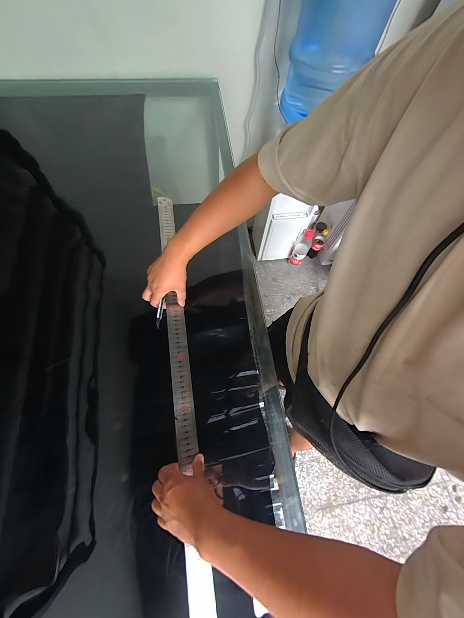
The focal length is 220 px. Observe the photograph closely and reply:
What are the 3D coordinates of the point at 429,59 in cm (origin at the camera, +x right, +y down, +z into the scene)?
(15.3, -19.3, 17.1)

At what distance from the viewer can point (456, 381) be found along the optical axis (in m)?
0.19

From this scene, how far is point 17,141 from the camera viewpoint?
0.92 m

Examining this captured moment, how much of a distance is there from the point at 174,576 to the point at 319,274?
5.206ft

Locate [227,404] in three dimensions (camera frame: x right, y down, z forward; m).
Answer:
(-0.018, 0.391, 0.904)

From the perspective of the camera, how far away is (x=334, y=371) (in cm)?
35.2

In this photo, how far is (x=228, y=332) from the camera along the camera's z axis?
42.27 inches

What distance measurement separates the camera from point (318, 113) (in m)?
0.27

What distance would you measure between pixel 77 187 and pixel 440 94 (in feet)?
4.43

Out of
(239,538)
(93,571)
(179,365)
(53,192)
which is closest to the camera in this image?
(239,538)

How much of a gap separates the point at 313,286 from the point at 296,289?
0.11 m

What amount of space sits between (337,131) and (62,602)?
4.437 ft

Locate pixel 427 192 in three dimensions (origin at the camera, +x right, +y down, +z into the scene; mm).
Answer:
(167, -99, 189)

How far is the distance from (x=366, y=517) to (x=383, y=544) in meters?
0.12

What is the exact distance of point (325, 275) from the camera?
1480 millimetres

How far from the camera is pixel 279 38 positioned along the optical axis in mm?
699

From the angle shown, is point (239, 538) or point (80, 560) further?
point (80, 560)

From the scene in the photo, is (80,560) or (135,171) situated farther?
(135,171)

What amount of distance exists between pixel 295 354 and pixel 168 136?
936mm

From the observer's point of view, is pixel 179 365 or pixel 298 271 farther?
pixel 298 271

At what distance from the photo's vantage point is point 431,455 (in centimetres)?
24.3

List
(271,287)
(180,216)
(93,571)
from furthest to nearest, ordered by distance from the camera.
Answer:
(271,287)
(93,571)
(180,216)

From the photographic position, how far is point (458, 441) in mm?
200
